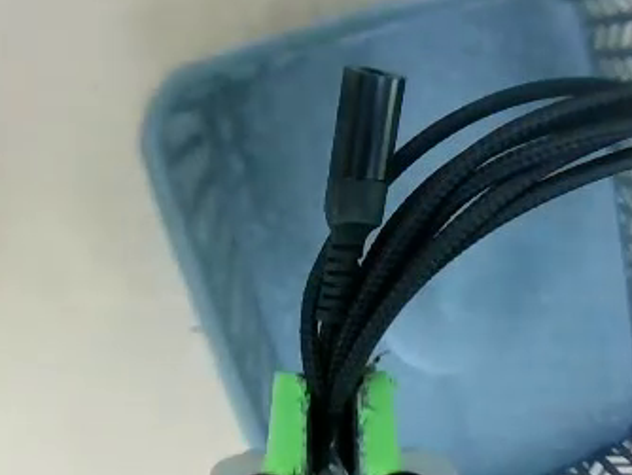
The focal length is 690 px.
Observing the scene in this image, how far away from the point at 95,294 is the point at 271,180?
10.6cm

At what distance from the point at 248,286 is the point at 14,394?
14.6cm

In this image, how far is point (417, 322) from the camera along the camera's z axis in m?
0.356

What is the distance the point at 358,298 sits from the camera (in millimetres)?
137

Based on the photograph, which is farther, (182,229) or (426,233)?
(182,229)

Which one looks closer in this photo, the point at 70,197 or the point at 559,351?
the point at 70,197

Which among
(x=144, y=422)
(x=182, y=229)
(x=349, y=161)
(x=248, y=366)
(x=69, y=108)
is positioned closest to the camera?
(x=349, y=161)

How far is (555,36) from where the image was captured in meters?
0.325

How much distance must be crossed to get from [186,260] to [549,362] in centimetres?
25.2

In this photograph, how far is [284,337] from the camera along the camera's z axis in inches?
13.69

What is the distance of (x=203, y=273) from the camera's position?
21.2 cm

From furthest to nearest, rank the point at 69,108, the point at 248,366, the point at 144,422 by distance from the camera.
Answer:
the point at 144,422 → the point at 69,108 → the point at 248,366

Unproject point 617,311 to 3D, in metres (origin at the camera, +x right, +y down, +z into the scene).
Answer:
(0.177, 0.044, 0.373)

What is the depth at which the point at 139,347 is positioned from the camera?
1.123 feet

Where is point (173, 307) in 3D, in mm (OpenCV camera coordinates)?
(-72, 35, 340)

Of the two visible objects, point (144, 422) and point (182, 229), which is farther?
point (144, 422)

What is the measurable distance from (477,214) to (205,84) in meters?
0.097

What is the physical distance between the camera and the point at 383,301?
137 mm

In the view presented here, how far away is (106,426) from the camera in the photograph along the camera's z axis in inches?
13.84

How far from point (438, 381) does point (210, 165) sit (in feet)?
0.565

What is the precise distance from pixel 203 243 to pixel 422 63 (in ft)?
0.509

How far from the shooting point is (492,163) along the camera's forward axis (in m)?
0.131

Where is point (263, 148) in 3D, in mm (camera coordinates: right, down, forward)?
(-25, -42, 321)
